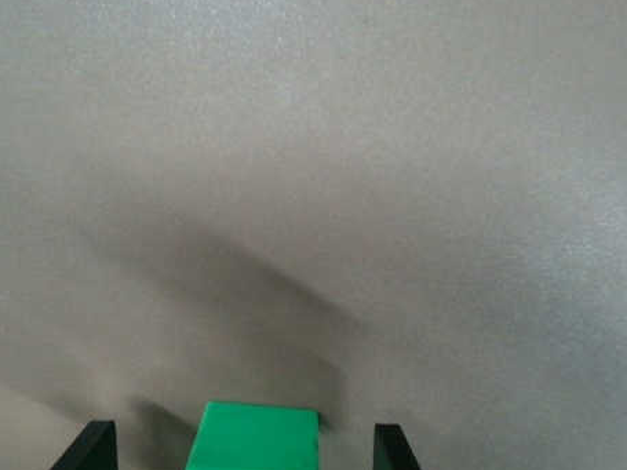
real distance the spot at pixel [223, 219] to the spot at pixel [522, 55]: 8.6 cm.
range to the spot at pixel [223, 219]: 14.6 cm.
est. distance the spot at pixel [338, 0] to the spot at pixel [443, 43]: 2.8 cm.
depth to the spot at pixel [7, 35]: 13.8 cm.
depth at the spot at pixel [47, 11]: 13.6 cm.
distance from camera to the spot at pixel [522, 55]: 13.7 cm.
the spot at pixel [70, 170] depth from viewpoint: 14.4 cm.
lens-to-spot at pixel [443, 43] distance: 13.7 cm.
